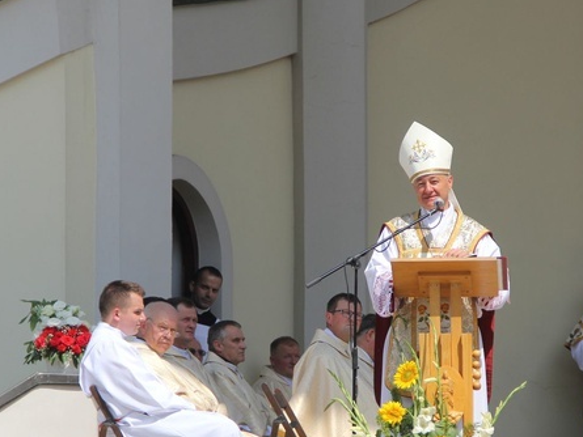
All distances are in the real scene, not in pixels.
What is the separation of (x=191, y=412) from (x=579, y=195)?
9385 millimetres

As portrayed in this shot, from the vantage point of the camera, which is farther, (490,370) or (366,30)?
(366,30)

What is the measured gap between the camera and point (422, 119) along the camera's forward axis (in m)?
24.5

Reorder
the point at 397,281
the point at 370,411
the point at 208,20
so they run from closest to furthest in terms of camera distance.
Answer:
1. the point at 397,281
2. the point at 370,411
3. the point at 208,20

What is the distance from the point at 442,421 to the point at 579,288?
36.9ft

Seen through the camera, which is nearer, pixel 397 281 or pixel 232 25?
pixel 397 281

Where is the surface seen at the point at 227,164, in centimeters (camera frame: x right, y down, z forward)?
(-44, -37, 2283)

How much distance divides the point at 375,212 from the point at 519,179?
121 centimetres

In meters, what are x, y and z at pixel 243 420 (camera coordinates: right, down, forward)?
(-0.28, 1.16, 19.03)

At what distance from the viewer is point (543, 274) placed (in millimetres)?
24525

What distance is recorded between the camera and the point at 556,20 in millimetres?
25113

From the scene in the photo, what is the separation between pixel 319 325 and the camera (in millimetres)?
22977

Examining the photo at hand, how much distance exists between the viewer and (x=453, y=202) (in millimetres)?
15412

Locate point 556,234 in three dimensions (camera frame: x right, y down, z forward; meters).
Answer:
(1.97, 0.12, 24.65)

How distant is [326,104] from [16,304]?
18.2 feet

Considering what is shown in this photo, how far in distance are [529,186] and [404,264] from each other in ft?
35.6

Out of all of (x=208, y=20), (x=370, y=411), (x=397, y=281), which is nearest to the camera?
(x=397, y=281)

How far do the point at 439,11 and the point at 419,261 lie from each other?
11.1 m

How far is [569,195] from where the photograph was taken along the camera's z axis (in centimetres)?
2477

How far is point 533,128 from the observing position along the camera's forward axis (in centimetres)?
2482

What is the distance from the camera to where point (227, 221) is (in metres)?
22.7

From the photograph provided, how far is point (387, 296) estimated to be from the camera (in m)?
14.8

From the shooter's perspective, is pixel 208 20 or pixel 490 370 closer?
pixel 490 370
